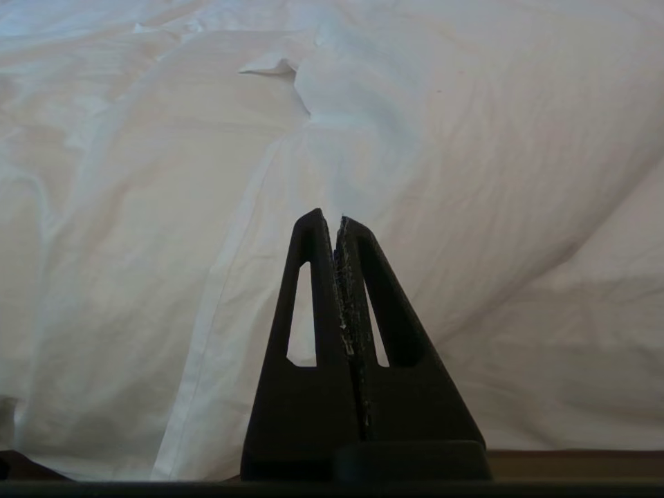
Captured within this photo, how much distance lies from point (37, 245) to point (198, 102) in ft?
0.595

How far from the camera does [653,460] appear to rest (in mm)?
494

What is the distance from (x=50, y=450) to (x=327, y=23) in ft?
1.605

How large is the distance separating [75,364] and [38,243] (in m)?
0.085

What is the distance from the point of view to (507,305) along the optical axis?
354 mm

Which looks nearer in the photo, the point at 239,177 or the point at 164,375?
the point at 164,375

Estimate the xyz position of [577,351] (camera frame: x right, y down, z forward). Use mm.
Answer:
(201, 85, 380)

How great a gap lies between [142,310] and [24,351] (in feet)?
0.303

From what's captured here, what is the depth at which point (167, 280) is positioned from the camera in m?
0.284

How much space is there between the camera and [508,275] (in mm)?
305

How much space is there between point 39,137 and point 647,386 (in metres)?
0.553

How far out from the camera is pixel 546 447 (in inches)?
18.40

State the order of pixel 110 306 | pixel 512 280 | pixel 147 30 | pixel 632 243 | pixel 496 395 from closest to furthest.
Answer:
1. pixel 110 306
2. pixel 512 280
3. pixel 632 243
4. pixel 496 395
5. pixel 147 30

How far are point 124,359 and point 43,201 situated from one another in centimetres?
12.5

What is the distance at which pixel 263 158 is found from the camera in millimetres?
325

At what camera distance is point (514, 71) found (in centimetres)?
32.6

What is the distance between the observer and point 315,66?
0.418m

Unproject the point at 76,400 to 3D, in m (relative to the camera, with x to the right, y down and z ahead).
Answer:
(-0.174, 0.103, 0.292)

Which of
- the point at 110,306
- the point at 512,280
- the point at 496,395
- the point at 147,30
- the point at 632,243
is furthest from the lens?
the point at 147,30

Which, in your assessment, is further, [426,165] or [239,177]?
[239,177]

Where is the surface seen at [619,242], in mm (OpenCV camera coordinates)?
(219, -5, 356)

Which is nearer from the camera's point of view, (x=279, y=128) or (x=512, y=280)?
(x=512, y=280)

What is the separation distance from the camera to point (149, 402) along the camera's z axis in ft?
0.945
